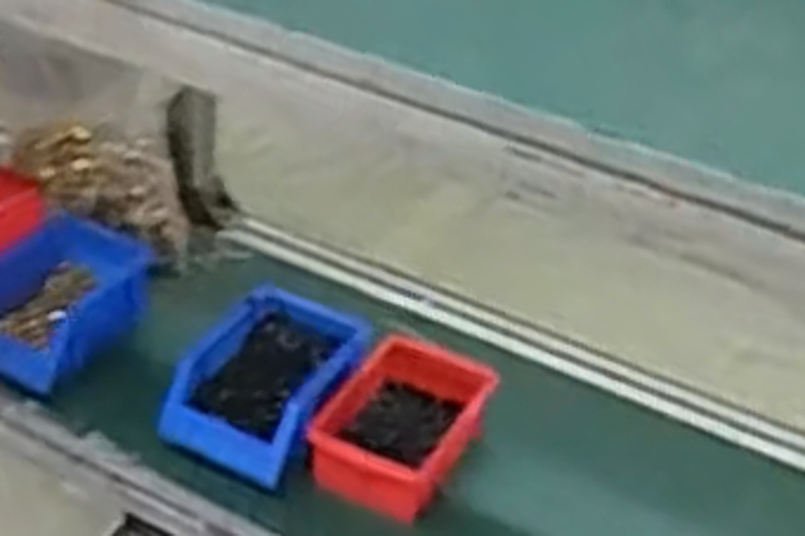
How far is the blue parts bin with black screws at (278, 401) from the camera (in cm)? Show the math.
Edges: (310, 299), (203, 462)
Actual size ≈ 15.2 cm
Size in the image = √((310 - 203)² + (462 - 299)²) = 195 px
Focal length ≈ 1430 px
Depth = focal length × actual size / size in the image = 1430 × 15.2 / 195 = 111.5 cm
